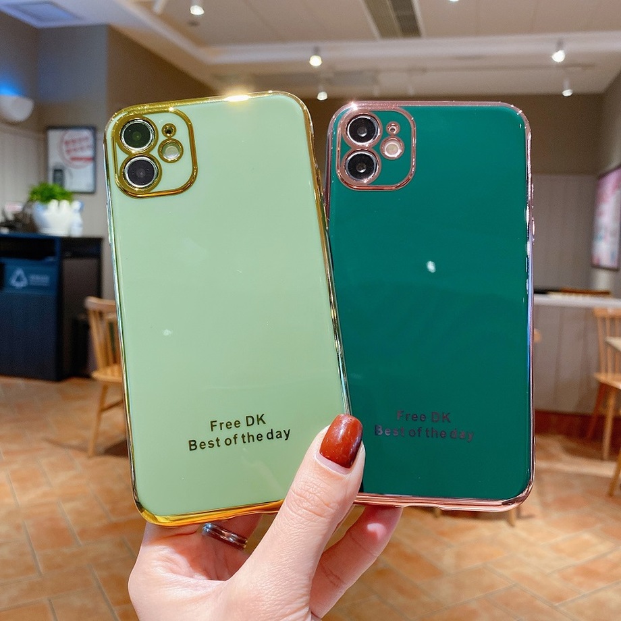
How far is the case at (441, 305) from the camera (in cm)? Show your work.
Opposite edges: (428, 103), (430, 506)
True size ~ 15.6 cm
Size in the image = sqrt((430 - 428)**2 + (506 - 103)**2) = 403 px
Focal length ~ 620 px
Depth = focal length * true size / size in the image = 620 * 15.6 / 403 = 24.0 cm
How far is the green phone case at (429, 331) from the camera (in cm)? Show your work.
Opposite edges: (427, 101), (432, 505)
True size ~ 15.6 cm
Size in the image = sqrt((432 - 427)**2 + (505 - 101)**2) = 404 px
Depth = focal length * true size / size in the image = 620 * 15.6 / 404 = 23.9 cm
